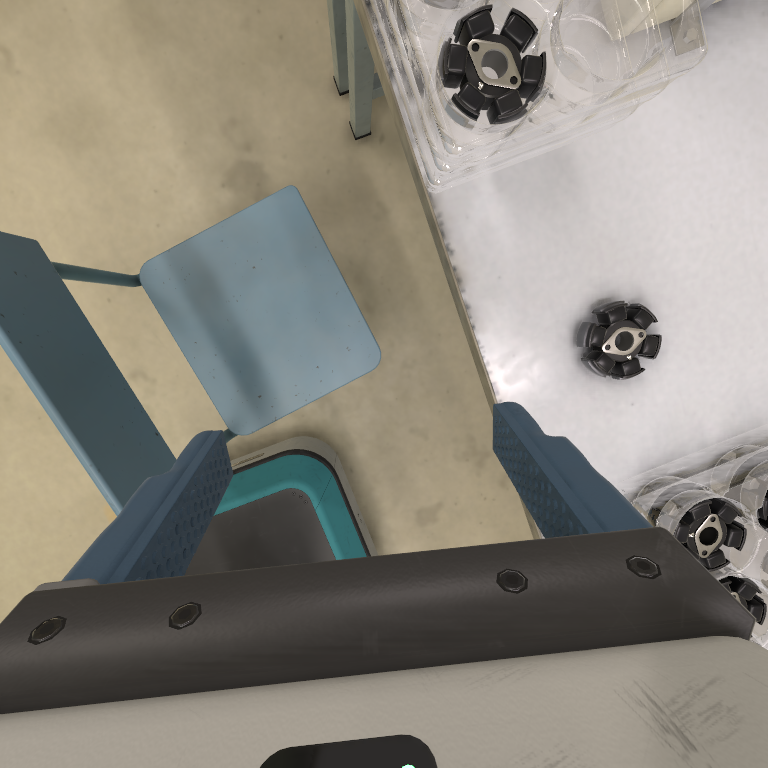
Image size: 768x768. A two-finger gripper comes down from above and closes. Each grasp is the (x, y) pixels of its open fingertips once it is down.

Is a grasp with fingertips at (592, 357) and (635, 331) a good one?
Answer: No

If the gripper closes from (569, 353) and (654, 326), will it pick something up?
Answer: Yes

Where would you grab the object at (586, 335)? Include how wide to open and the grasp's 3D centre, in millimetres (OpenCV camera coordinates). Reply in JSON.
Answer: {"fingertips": [[604, 389], [620, 290]], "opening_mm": 90, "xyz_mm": [208, -40, 389]}

